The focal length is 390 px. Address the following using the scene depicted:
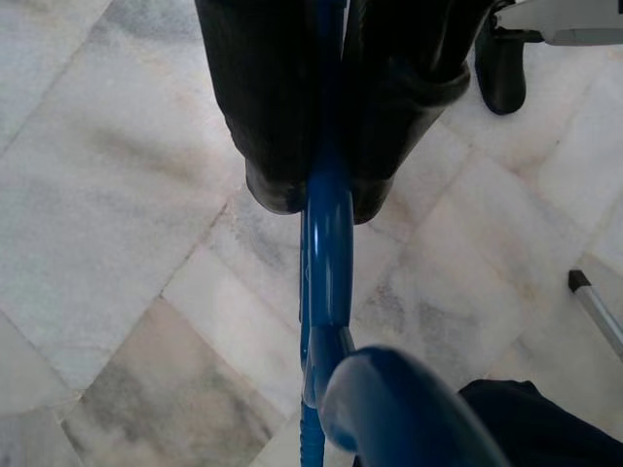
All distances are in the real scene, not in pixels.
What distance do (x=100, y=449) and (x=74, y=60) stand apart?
0.647 metres

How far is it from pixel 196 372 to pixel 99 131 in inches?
16.63

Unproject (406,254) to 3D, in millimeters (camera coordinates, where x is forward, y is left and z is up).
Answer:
(654, -159, -26)

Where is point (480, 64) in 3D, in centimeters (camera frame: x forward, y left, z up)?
(60.7, -26.5, 27.5)

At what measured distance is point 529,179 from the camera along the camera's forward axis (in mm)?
649

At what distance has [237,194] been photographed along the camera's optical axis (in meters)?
0.627

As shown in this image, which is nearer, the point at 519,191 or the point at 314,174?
the point at 314,174

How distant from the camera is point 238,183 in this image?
24.62 inches

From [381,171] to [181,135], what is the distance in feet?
1.969

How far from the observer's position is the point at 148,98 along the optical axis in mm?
606

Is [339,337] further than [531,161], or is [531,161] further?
[531,161]

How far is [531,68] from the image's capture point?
624 mm

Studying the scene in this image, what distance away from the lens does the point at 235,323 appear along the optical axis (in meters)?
0.653

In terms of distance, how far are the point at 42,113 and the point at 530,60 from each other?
778 mm

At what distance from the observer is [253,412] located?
2.214ft

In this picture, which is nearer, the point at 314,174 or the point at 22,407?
the point at 314,174

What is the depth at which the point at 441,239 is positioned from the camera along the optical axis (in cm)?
65.4

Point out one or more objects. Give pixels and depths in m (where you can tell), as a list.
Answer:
- marble floor (117,195): 0.620 m
- blue hanger (329,243)
